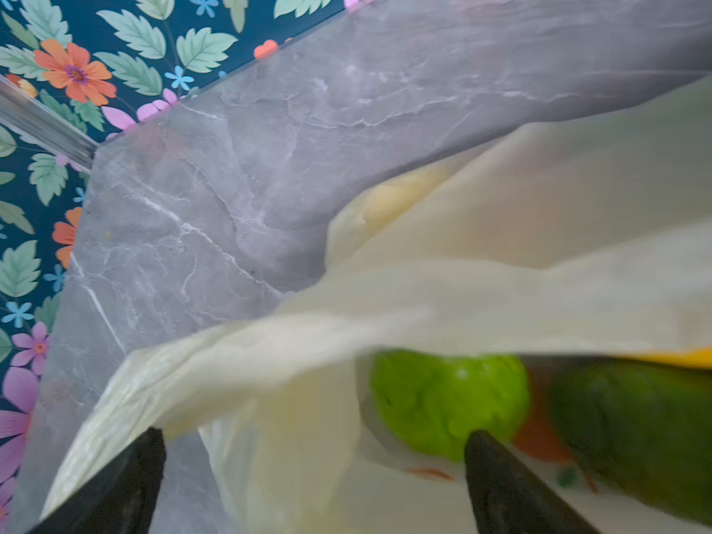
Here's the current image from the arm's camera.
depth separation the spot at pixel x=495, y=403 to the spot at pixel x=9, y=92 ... 0.223 m
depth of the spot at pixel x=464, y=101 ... 0.260 m
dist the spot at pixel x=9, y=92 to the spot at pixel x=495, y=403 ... 0.635 m
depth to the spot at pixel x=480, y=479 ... 0.089 m
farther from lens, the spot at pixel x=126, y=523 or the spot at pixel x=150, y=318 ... the spot at pixel x=150, y=318
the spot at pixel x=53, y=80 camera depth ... 0.381 m
